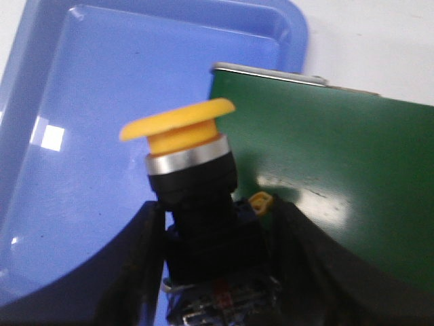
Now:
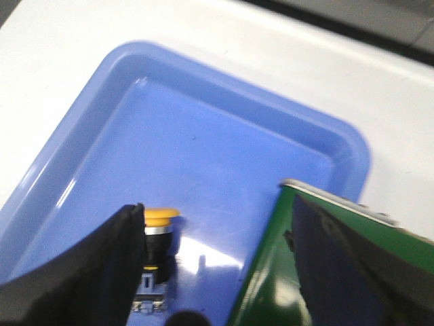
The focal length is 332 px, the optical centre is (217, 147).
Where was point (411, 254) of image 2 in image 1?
[340, 104]
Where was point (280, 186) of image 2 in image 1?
[212, 71]
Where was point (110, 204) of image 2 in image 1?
[78, 132]
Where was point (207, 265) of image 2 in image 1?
hidden
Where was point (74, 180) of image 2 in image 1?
[40, 119]
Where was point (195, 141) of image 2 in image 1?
[141, 55]
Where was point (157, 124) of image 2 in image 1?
[101, 47]
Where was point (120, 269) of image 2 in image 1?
on the gripper
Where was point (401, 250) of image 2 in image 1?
[329, 102]
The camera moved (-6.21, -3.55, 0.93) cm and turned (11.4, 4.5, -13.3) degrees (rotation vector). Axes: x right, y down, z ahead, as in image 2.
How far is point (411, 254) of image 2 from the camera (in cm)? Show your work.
Same point in image 1: (340, 104)
Lens distortion: small
Corrected for the turn = (340, 104) rotated by (-11.4, -4.5, 13.3) degrees = (310, 196)
Disparity in x = 310 - 411 = -101 px
Pixels from centre = 310 - 217 = 93 px
Depth = (focal length · move right - pixels from centre · move ahead) / disparity = (332 · (-6.21) - 93 · 0.93) / (-101) = (-2061.72 - 86.49) / (-101) = -2148.21 / (-101) = 21.3 cm
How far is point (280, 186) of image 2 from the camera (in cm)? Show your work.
Same point in image 1: (212, 71)
Lens distortion: small
Corrected for the turn = (212, 71) rotated by (-11.4, -4.5, 13.3) degrees = (196, 136)
Disparity in x = 196 - 280 = -84 px
Pixels from centre = 196 - 217 = -21 px
Depth = (focal length · move right - pixels from centre · move ahead) / disparity = (332 · (-6.21) - (-21) · 0.93) / (-84) = (-2061.72 - (-19.53)) / (-84) = -2042.19 / (-84) = 24.3 cm
